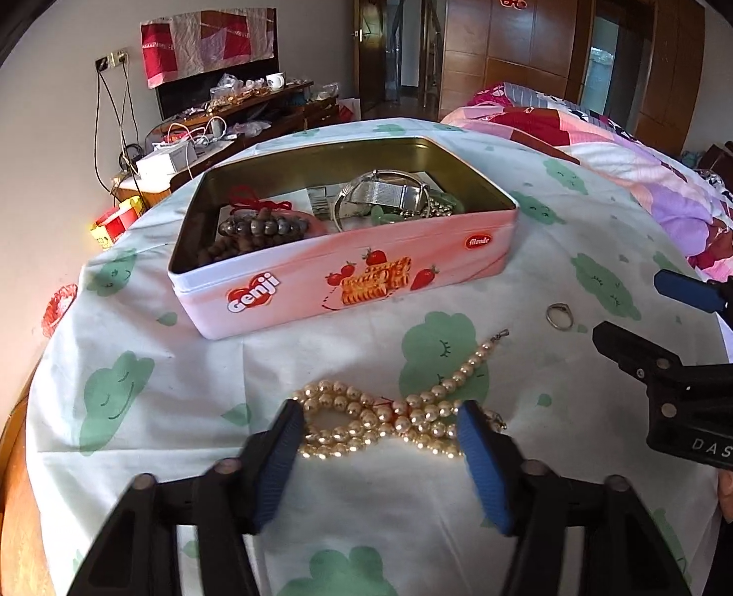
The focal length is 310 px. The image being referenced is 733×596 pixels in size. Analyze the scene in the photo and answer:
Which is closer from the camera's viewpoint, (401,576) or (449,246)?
(401,576)

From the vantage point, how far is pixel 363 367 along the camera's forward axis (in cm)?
14.1

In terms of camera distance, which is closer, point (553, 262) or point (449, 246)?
point (449, 246)

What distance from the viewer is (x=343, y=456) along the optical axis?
0.356 ft

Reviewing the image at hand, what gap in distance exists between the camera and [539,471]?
0.206ft

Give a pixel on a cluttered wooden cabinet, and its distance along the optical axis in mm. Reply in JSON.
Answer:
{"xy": [255, 111], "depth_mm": 1374}

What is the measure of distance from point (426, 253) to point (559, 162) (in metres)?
0.310

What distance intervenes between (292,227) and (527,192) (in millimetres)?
237

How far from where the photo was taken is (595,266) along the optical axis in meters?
0.193

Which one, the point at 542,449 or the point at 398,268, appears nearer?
the point at 542,449

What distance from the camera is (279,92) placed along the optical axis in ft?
4.037

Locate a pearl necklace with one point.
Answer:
(391, 423)

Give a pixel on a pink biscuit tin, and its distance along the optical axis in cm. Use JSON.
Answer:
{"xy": [350, 281], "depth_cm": 15.5}

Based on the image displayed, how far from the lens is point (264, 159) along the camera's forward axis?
0.231 metres

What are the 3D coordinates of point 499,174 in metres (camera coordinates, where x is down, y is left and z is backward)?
(-0.139, -0.144, -0.298)

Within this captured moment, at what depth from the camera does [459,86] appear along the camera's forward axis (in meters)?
2.363

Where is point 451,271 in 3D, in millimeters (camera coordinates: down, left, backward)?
(-16, -48, -171)

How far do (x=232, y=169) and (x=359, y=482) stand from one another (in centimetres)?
24.3

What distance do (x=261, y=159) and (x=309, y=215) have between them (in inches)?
2.94

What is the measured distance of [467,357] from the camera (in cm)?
14.3
